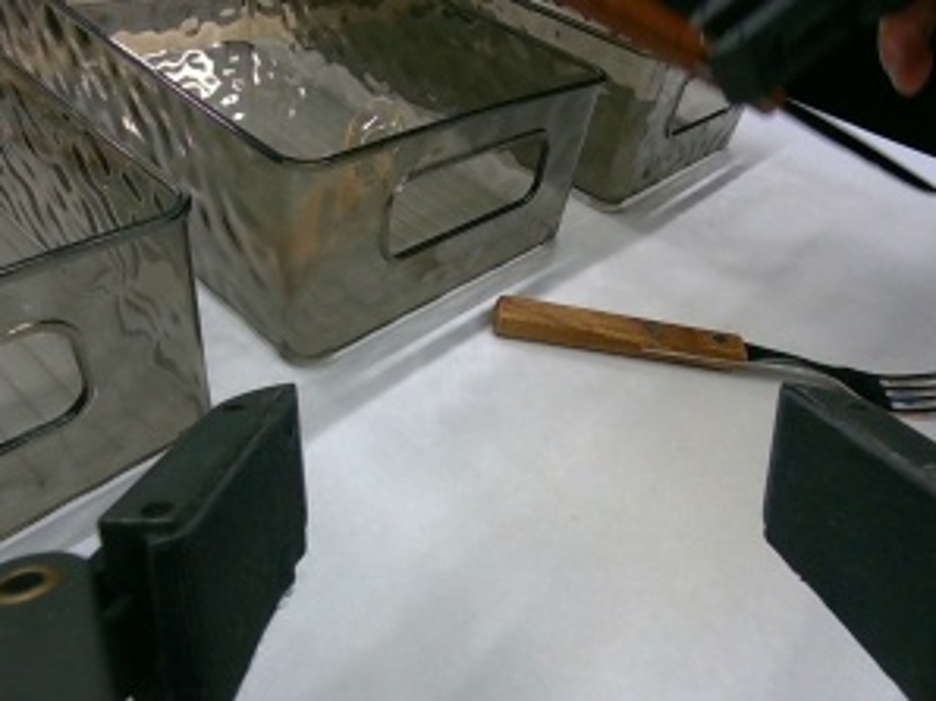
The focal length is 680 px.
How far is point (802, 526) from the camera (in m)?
0.093
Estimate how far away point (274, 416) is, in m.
0.088
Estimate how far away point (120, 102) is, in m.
0.232
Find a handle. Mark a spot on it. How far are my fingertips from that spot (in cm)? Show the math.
Where the fingertips would meet: at (541, 422), depth: about 11.4 cm
Handle: at (526, 322), depth: about 25.8 cm
Forward = object depth - fingertip depth = 25.8 - 11.4 = 14.4 cm
Right of the fingertips: about 0.6 cm
Down from the fingertips: about -2.8 cm
Straight-line distance = sqrt(forward^2 + right^2 + down^2) = sqrt(14.4^2 + 0.6^2 + (-2.8)^2) = 14.7 cm
